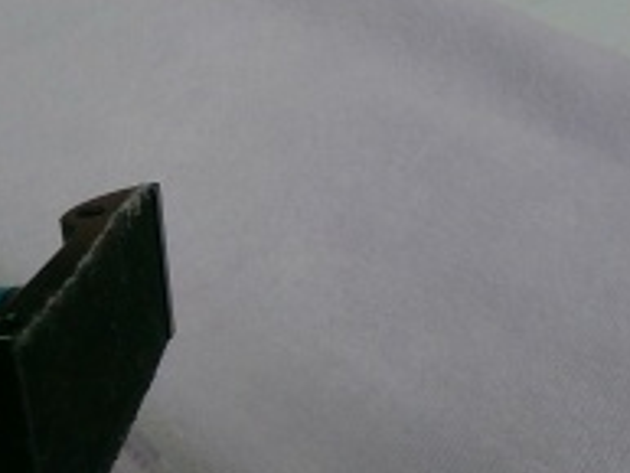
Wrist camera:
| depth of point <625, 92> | 232 millimeters. |
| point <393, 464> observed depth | 156 millimeters. |
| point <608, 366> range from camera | 166 millimeters. |
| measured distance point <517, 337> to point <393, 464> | 45 millimeters. |
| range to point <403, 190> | 209 millimeters. |
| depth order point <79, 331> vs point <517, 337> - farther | Point <517, 337>. |
